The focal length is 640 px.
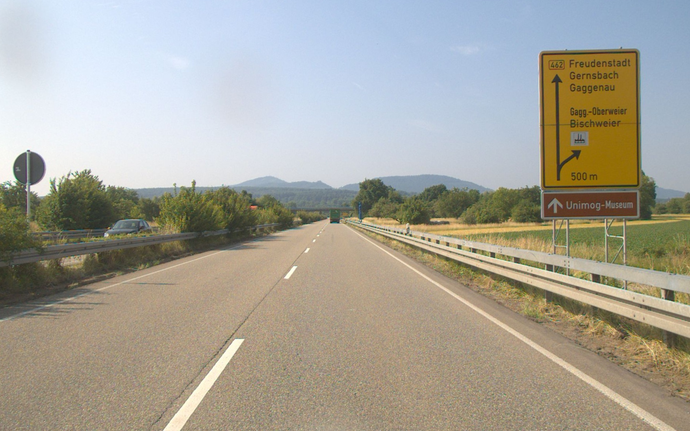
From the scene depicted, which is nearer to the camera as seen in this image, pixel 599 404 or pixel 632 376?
pixel 599 404

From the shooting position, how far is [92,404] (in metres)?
5.24

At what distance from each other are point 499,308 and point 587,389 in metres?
5.29

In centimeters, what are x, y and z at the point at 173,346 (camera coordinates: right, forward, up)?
(-204, 758, -149)

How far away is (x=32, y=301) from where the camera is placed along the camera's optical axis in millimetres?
12319

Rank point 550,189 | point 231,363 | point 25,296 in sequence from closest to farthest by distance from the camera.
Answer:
point 231,363, point 25,296, point 550,189

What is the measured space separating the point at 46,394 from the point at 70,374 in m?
0.68

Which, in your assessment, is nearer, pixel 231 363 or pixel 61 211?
pixel 231 363

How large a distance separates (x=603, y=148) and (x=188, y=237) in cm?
1978

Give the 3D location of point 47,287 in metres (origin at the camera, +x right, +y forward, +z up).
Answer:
(-6.75, 14.45, -1.56)

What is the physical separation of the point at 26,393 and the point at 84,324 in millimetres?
3712

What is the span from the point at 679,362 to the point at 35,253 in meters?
12.8

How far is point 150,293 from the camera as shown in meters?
12.8

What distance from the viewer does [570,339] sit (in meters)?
8.39

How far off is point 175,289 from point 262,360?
695 centimetres

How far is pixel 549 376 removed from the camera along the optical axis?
6307mm

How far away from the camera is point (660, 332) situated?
289 inches

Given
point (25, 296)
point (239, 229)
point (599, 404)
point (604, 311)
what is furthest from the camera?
point (239, 229)

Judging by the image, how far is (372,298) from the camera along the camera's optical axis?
12.4m

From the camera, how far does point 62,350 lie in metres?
7.28

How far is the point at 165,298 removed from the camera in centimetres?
1200

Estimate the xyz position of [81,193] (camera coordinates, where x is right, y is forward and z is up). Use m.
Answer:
(-20.09, 48.58, 1.63)

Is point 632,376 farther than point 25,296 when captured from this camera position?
No
